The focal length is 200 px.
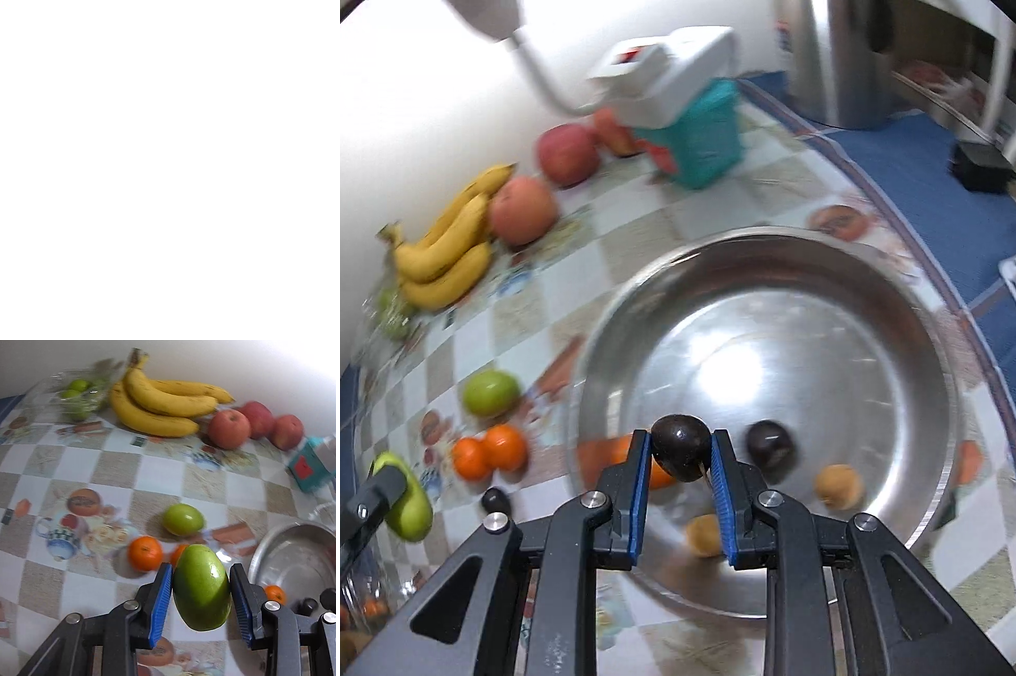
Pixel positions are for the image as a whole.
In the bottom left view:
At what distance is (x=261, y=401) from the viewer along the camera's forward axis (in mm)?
362

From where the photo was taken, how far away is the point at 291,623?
2.07 inches

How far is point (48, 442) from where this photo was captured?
0.957 ft

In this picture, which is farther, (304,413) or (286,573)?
(304,413)

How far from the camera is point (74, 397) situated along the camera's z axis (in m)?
0.286

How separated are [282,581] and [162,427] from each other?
0.977ft

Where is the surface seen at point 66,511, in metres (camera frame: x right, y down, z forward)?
(-0.140, 0.003, 0.245)

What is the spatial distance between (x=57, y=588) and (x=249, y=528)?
0.269 m

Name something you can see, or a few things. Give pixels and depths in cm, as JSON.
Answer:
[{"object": "green mango", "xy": [201, 587], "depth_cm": 9.8}]

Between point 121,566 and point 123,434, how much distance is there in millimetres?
216

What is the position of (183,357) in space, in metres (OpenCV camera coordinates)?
(0.017, -0.303, 0.315)

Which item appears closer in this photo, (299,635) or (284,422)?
(299,635)

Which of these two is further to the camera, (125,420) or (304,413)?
(304,413)

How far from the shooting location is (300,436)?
0.318 m

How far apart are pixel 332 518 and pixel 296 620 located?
1.204 feet

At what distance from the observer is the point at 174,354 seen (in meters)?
0.310

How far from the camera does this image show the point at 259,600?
74 mm

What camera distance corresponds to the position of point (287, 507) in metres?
0.287
